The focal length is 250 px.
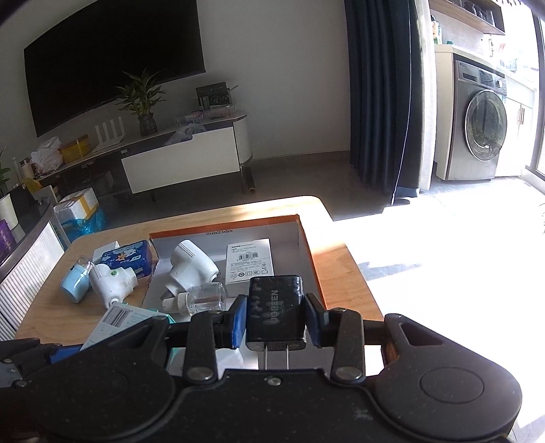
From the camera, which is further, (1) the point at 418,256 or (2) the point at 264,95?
(2) the point at 264,95

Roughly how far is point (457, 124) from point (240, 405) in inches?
66.06

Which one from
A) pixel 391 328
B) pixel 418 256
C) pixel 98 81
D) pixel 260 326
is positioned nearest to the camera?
pixel 391 328

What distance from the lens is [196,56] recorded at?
1.138 m

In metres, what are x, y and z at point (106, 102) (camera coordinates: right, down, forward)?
(-1.055, -0.856, 1.164)

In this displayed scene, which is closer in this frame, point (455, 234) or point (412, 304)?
point (412, 304)

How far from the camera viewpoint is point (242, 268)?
0.300 metres

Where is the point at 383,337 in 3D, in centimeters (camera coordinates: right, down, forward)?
(3.9, 3.5, 8.1)

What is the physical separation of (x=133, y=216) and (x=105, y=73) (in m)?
0.948

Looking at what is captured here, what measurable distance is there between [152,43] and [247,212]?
4.513 feet

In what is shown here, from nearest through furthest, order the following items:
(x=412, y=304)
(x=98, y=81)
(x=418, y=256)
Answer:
(x=412, y=304) → (x=418, y=256) → (x=98, y=81)

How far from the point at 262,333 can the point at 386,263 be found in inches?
33.79

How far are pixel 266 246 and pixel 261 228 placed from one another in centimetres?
3.5

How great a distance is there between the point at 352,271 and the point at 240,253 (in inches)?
5.71

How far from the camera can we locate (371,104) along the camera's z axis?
43.27 inches

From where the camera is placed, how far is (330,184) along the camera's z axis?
4.620 ft

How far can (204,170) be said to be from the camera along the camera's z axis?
1179 mm

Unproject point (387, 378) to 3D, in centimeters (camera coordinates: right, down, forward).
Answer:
(2.8, 3.4, 5.2)

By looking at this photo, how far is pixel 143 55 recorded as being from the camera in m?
1.040

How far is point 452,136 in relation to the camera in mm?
1150

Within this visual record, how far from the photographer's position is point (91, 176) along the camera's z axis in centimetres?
119.6

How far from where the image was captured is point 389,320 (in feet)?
0.273

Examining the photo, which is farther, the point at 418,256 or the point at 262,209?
the point at 418,256
